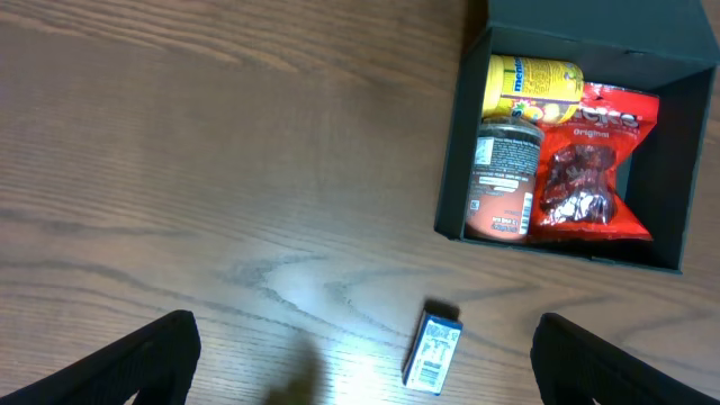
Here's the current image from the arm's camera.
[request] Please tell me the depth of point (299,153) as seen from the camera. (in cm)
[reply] 38 centimeters
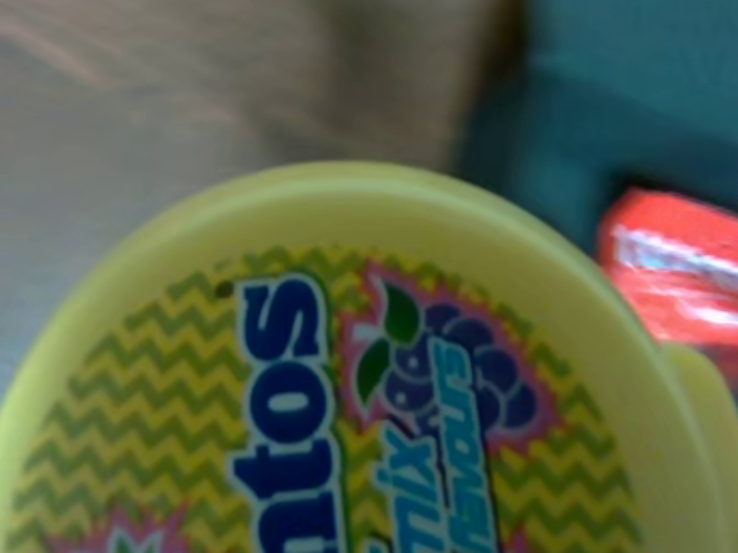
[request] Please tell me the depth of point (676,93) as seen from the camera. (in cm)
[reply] 25 centimeters
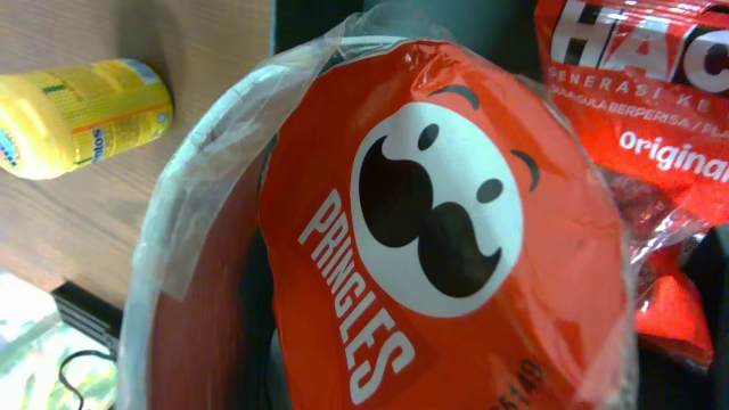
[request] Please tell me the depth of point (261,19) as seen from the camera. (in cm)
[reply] 21 centimeters
